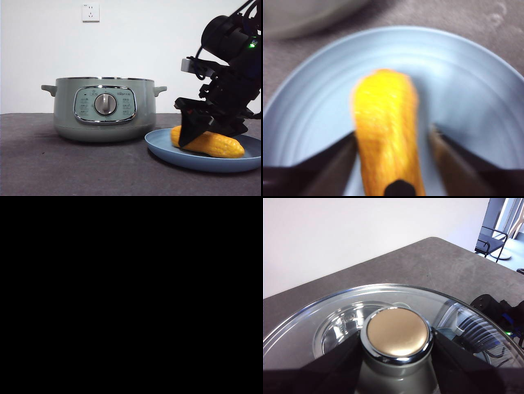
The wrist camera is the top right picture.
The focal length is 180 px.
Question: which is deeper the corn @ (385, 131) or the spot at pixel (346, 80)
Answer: the spot at pixel (346, 80)

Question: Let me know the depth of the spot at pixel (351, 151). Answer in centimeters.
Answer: 11.1 cm

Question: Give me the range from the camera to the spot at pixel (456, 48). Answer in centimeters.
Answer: 13.3 cm

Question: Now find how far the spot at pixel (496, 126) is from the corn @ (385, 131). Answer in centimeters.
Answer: 8.2 cm

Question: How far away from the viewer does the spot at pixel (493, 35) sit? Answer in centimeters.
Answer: 15.0 cm

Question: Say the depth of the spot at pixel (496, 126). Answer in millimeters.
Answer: 131 mm

